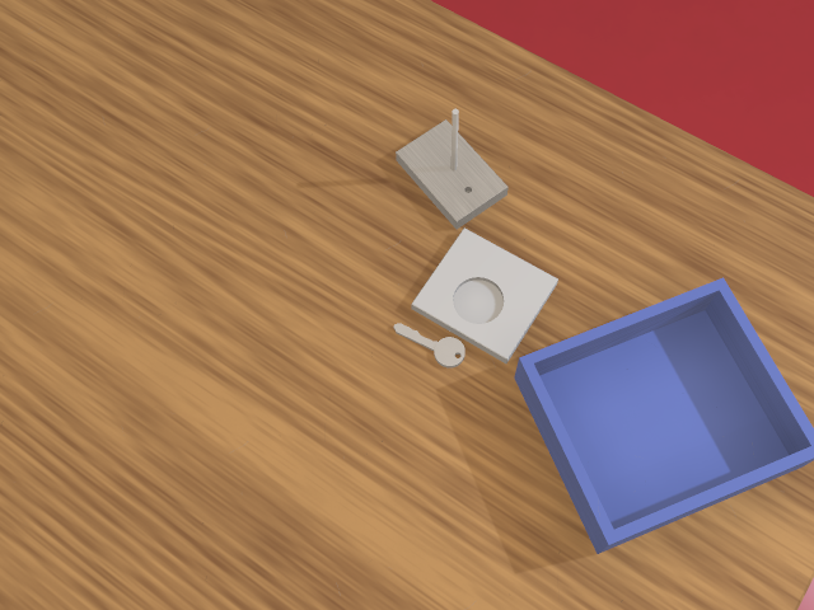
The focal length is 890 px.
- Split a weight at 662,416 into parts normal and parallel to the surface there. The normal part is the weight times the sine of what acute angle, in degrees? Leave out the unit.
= 90
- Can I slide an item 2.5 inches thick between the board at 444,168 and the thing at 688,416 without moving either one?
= Yep
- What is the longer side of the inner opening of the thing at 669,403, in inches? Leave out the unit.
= 4.8
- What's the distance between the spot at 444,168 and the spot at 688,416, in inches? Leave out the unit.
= 8.9
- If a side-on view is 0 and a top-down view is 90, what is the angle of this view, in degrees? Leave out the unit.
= 67
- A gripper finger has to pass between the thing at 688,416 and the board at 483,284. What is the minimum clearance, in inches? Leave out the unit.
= 0.4
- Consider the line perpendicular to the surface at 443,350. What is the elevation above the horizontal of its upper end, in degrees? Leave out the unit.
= 90
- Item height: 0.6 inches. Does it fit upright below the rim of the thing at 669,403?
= Yep
